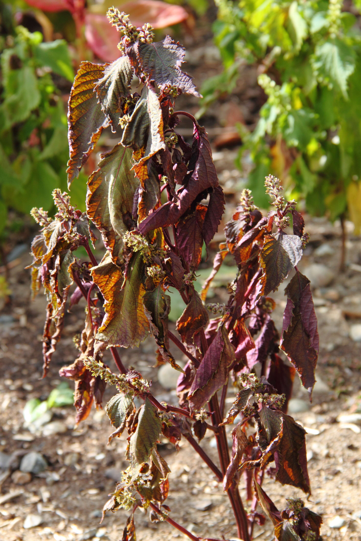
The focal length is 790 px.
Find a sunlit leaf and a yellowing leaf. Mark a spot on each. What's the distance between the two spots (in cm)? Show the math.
Sunlit leaf: at (300, 330), depth ≈ 56.6 cm
Yellowing leaf: at (84, 117), depth ≈ 54.8 cm
Difference across the image ≈ 21.5 cm
Depth difference = 56.6 − 54.8 = 1.8 cm
Distance = √(difference across the image² + depth difference²) = √(21.5² + 1.8²) = 21.6 cm
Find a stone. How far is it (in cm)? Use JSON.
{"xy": [319, 275], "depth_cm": 121.2}
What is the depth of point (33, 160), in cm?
116.0
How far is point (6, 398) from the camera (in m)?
0.98
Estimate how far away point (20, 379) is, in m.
1.02
